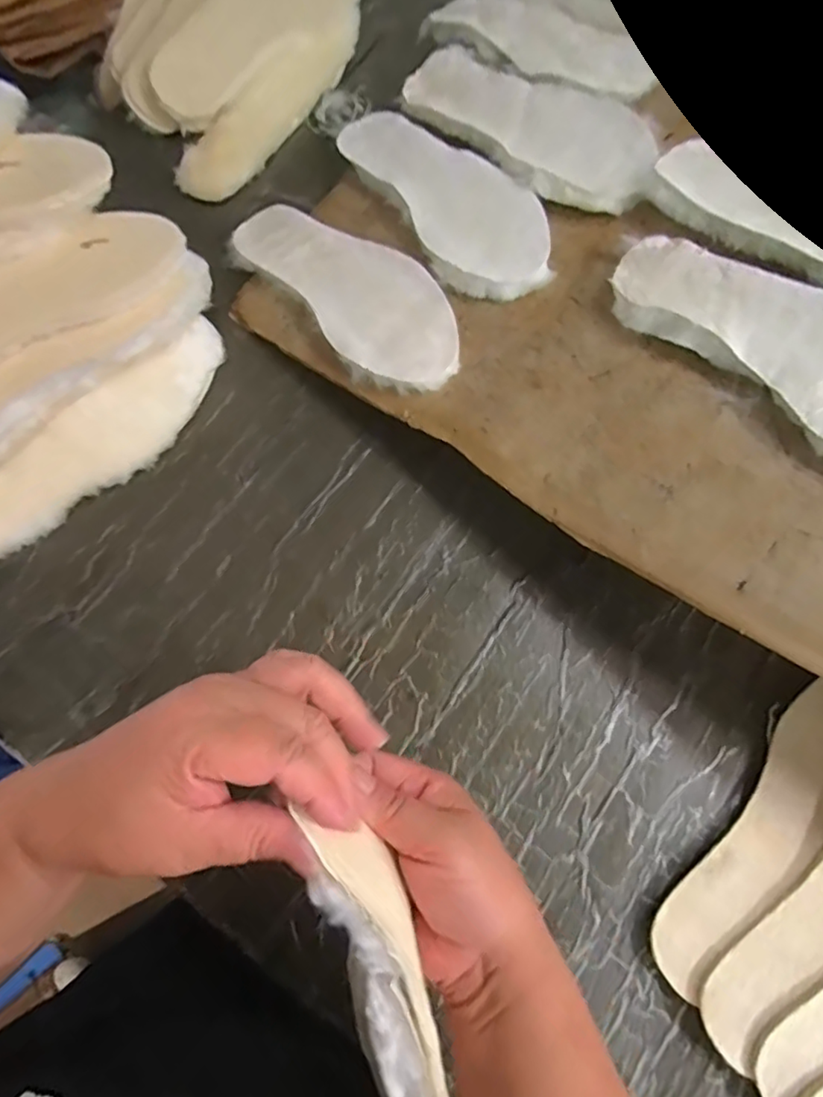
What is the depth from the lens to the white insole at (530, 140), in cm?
51.2
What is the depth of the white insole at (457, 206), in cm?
50.9
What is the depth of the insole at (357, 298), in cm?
50.1
